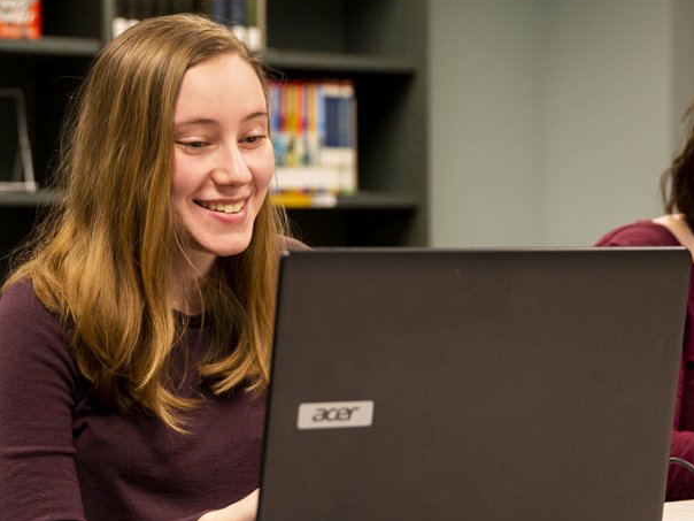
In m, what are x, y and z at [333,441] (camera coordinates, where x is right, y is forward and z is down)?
(-0.01, 1.07, 0.13)

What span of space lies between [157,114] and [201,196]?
10 cm

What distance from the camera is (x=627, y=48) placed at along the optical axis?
409cm

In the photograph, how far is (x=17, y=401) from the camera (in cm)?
153

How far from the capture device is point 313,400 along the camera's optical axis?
106 cm

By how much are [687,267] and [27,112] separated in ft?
8.22

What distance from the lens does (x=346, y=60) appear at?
143 inches

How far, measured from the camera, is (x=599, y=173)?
13.7 feet

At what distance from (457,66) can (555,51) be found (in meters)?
0.31

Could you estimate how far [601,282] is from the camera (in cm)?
117

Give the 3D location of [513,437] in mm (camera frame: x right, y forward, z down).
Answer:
(125, 1156, 134)

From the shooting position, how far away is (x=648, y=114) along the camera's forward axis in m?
4.04

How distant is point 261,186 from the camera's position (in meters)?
1.70

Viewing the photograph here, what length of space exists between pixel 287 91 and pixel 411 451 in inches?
102

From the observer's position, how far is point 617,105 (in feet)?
13.6

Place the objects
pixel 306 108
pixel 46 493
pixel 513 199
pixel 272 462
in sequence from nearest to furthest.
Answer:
pixel 272 462
pixel 46 493
pixel 306 108
pixel 513 199

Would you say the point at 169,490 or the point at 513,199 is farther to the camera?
the point at 513,199

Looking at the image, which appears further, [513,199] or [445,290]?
[513,199]

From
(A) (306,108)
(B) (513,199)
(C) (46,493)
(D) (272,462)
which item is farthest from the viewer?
(B) (513,199)

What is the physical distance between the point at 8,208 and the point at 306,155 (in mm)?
717

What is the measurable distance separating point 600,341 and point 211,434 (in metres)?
0.59

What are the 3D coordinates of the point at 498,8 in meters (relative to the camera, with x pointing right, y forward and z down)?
(0.42, 4.25, -0.70)
